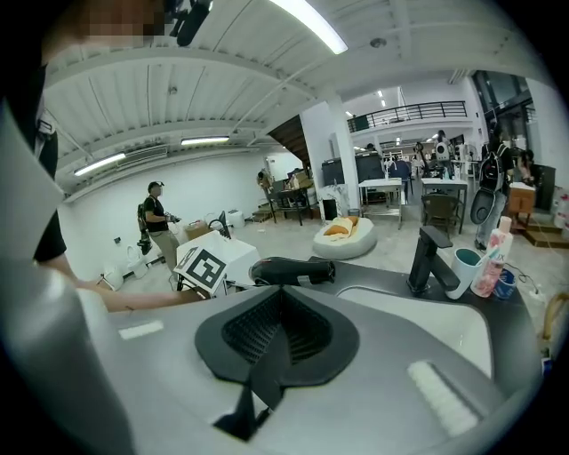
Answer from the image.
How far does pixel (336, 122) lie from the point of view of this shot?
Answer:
2.21m.
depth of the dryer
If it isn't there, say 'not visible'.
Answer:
0.28m.
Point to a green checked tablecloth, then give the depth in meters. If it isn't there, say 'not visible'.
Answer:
not visible
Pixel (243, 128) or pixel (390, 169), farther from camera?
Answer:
Pixel (243, 128).
